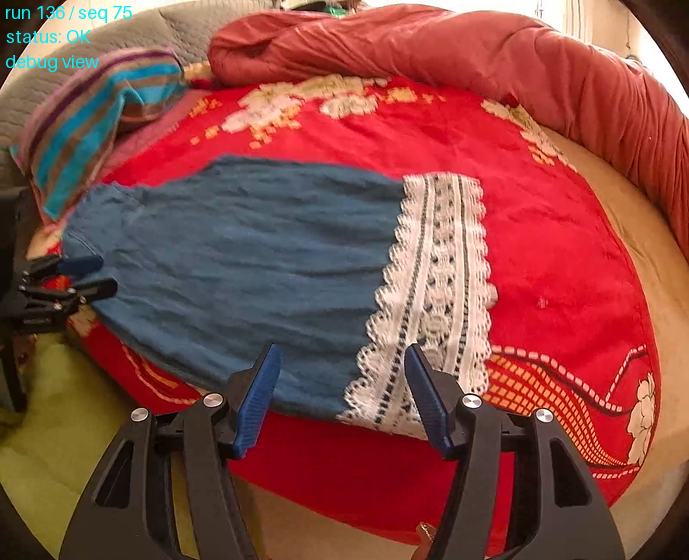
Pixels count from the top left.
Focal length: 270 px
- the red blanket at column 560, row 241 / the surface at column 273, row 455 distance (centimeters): 27.2
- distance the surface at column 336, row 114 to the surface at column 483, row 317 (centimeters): 39.3
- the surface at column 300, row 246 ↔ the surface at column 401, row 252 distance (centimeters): 7.1
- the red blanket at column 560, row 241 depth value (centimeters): 17.3
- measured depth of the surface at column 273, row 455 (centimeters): 12.0
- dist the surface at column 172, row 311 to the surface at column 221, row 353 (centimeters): 5.7
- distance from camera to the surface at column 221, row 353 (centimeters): 14.4
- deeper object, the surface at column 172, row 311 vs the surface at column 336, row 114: surface at column 336, row 114
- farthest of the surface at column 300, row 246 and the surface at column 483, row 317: surface at column 300, row 246
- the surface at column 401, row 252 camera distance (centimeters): 17.2
